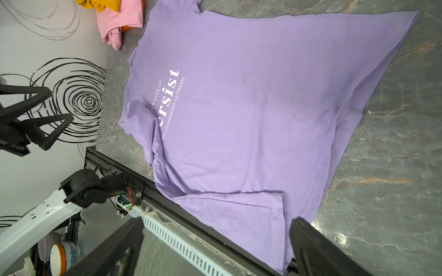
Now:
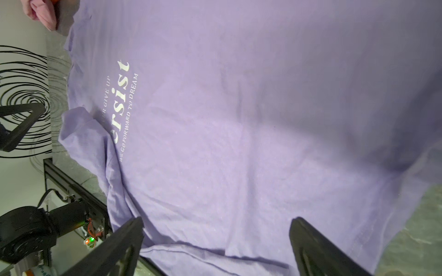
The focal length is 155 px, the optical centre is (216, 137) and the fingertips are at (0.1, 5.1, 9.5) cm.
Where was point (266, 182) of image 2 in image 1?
[269, 139]
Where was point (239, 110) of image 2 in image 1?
[254, 96]
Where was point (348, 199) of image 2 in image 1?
[315, 141]
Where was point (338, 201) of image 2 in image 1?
[311, 143]
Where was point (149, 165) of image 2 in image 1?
[186, 139]
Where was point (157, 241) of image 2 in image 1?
[189, 193]
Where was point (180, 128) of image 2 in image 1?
[213, 111]
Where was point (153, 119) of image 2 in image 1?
[193, 106]
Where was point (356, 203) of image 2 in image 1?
[321, 143]
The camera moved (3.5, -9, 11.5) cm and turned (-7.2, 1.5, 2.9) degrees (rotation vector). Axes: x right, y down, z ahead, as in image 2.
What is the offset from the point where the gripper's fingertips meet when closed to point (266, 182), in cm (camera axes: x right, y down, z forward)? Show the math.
Same point in image 1: (269, 139)
Lens distortion: small
Corrected for the turn = (269, 139) rotated by (7.2, -1.5, -2.9) degrees = (264, 117)
Parallax in y = 117 - 182 = -65 px
Pixels from centre = 117 - 137 = -20 px
Depth = (focal length * move down - pixels from centre * move ahead) / parallax = (155 * (-9) - (-20) * 11.5) / (-65) = (-1395 - (-230)) / (-65) = -1165 / (-65) = 17.9 cm
Right of the camera ≈ 5.9 cm
Down from the camera ≈ 4.9 cm
From the fingertips = (right, down, depth) - fingertips = (5.9, 4.9, 17.9) - (0.1, 5.1, 9.5) = (5.8, -0.2, 8.4) cm
Would closing now pinch that exact spot? no
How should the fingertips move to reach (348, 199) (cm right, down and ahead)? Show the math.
Same point in image 1: (315, 141)
Lens distortion: small
Corrected for the turn = (315, 141) rotated by (7.2, -1.5, -2.9) degrees = (310, 117)
Parallax in y = 117 - 199 = -82 px
Pixels from centre = 117 - 137 = -20 px
Depth = (focal length * move down - pixels from centre * move ahead) / parallax = (155 * (-9) - (-20) * 11.5) / (-82) = (-1395 - (-230)) / (-82) = -1165 / (-82) = 14.2 cm
Right of the camera ≈ 12.1 cm
Down from the camera ≈ 5.4 cm
From the fingertips = (right, down, depth) - fingertips = (12.1, 5.4, 14.2) - (0.1, 5.1, 9.5) = (12.0, 0.3, 4.7) cm
Would closing now pinch that exact spot? no
